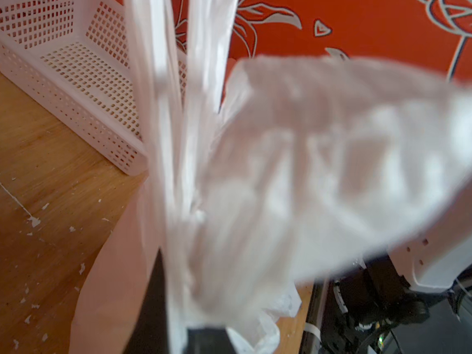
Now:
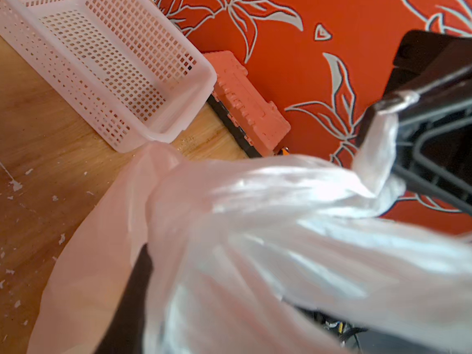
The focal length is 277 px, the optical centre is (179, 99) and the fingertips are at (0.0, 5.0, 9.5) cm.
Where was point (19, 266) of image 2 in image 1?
[43, 300]
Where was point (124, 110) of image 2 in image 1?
[128, 135]
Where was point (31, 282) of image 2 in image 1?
[56, 315]
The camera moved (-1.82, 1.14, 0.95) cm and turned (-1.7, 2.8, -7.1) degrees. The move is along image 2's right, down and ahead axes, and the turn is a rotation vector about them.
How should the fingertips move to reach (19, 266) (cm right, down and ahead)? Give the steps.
In image 1: (43, 300)
Lens distortion: small, but non-square pixels can throw off triangulation
Depth by eye ~ 27.1 cm
Right of the camera ~ -15.8 cm
Down from the camera ~ 15.4 cm
From the fingertips = (right, down, depth) - fingertips = (-15.8, 15.4, 27.1) - (0.0, 5.0, 9.5) = (-15.8, 10.4, 17.6) cm
Is that point where the fingertips would close? no
